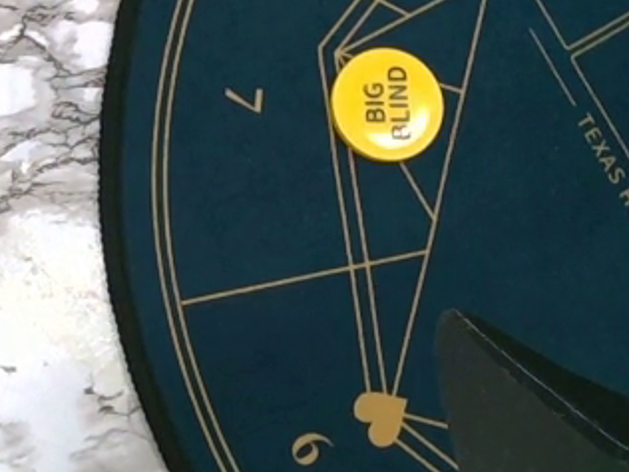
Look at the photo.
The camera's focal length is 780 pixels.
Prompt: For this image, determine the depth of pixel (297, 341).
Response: 32.9 centimeters from the camera.

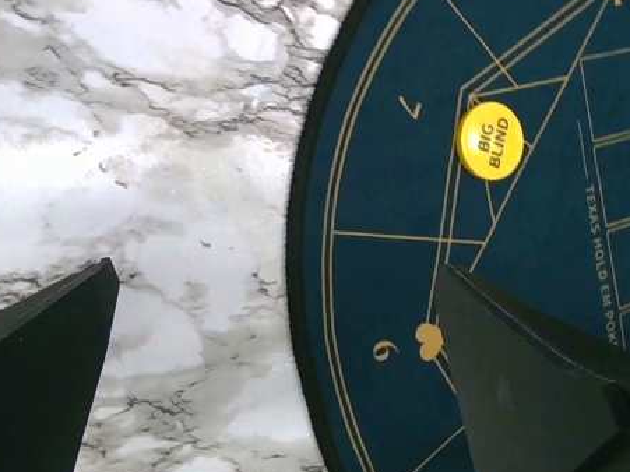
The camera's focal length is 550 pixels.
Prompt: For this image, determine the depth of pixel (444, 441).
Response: 36.1 centimeters from the camera.

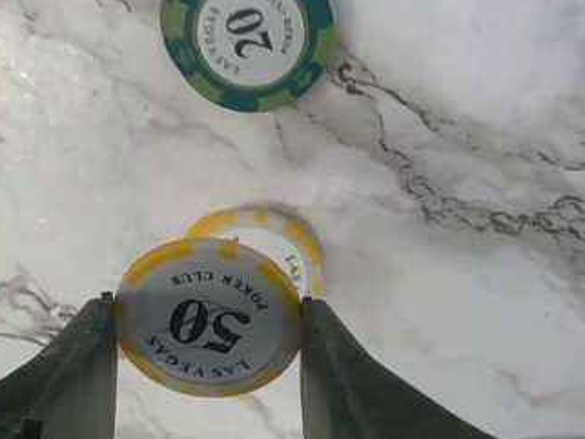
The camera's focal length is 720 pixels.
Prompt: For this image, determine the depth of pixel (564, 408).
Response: 22.8 centimeters from the camera.

